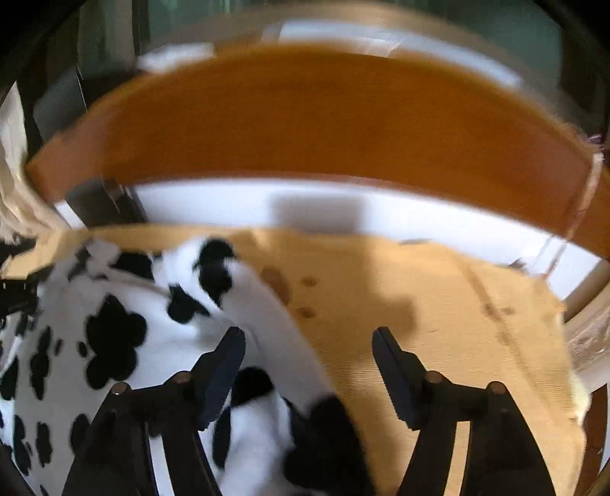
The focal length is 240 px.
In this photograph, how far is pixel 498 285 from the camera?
172 millimetres

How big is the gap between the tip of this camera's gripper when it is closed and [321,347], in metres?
0.038

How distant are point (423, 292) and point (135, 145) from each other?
328mm

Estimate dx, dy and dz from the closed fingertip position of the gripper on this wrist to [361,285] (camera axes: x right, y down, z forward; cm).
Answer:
(4.4, -2.1, 6.1)

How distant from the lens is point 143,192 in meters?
0.239

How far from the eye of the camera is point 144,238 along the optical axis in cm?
24.0

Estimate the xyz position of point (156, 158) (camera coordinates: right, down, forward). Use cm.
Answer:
(-16.3, -11.7, 19.7)

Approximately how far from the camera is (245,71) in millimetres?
126

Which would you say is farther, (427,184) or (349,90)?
(427,184)

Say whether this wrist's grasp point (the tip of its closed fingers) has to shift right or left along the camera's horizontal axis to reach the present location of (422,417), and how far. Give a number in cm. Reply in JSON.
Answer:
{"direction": "right", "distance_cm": 3.6}

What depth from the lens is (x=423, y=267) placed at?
0.199m

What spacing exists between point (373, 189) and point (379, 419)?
188mm

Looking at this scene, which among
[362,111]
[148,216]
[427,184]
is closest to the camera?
[362,111]

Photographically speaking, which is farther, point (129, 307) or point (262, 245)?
point (262, 245)

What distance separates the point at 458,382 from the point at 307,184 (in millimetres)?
213

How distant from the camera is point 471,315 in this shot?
16.5 centimetres

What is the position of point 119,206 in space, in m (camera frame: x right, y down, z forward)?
(-0.253, -0.081, 0.235)

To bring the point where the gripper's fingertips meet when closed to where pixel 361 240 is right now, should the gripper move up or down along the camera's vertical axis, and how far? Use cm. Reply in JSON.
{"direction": "up", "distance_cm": 6.1}

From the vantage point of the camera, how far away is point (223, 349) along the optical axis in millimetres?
91

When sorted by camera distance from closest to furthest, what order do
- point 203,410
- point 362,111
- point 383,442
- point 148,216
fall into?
point 203,410, point 383,442, point 362,111, point 148,216

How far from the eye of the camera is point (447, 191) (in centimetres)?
18.4

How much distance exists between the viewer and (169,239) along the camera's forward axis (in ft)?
0.778

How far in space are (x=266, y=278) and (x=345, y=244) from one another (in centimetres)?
7.9

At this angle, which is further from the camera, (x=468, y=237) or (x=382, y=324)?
(x=468, y=237)

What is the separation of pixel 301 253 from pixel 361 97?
143 millimetres

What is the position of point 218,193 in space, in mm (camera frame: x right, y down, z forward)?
(-96, -79, 233)

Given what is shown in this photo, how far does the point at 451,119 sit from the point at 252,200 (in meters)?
0.203
